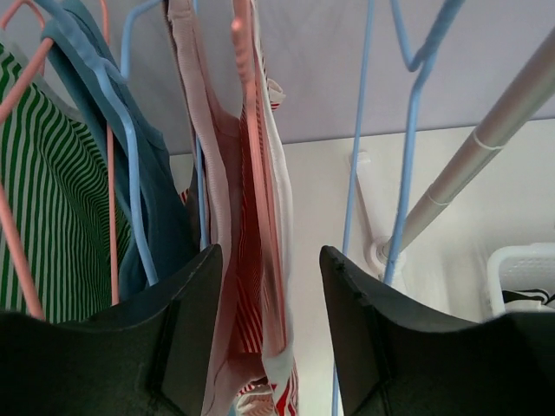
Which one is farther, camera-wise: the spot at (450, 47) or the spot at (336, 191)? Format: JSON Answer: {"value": "spot at (336, 191)"}
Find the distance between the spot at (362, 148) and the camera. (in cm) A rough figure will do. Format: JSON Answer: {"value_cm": 61}
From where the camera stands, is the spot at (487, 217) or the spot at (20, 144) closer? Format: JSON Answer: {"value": "spot at (20, 144)"}
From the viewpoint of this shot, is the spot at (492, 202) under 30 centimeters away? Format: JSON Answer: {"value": false}
